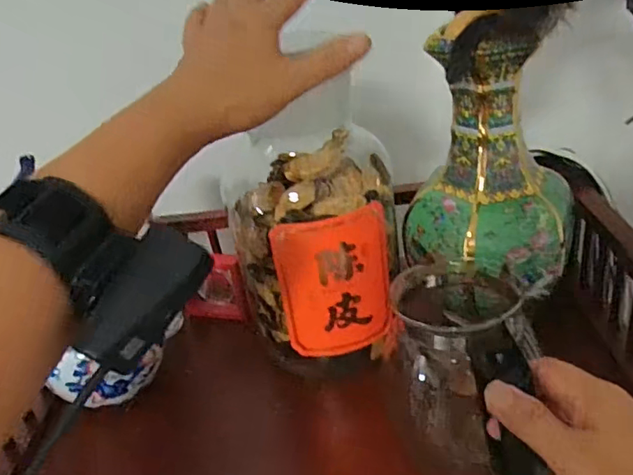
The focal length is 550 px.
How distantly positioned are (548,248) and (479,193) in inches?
2.76

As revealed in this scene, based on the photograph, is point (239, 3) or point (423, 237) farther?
point (423, 237)

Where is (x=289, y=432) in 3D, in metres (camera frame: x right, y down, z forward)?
(-0.026, 0.186, 0.523)

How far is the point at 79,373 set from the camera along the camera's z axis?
45.9 cm

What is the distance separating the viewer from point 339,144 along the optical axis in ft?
1.428

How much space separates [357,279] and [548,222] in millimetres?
158

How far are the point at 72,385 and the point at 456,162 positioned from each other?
14.53 inches

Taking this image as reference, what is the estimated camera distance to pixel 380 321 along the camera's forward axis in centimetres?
47.0

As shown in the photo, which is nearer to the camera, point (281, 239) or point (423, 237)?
point (281, 239)

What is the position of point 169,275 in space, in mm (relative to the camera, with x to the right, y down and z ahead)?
(-152, 39, 573)

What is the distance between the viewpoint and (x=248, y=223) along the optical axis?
0.457 meters

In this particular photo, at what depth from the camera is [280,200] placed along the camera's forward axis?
0.458 metres

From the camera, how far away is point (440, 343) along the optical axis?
374 millimetres

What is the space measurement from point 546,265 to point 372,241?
0.465ft

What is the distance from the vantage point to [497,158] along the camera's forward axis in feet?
1.427

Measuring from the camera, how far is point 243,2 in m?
0.360

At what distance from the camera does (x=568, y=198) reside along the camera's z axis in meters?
0.467

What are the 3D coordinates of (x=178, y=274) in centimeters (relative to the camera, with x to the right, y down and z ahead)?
(-14.5, 3.9, 58.0)

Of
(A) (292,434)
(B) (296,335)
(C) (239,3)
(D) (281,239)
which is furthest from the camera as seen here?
(A) (292,434)

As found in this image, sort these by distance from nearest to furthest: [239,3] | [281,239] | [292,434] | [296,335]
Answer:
[239,3]
[281,239]
[296,335]
[292,434]

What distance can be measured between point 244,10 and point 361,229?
0.182 m

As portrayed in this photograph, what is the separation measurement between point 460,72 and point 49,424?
0.450m

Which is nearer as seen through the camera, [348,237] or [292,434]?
[348,237]
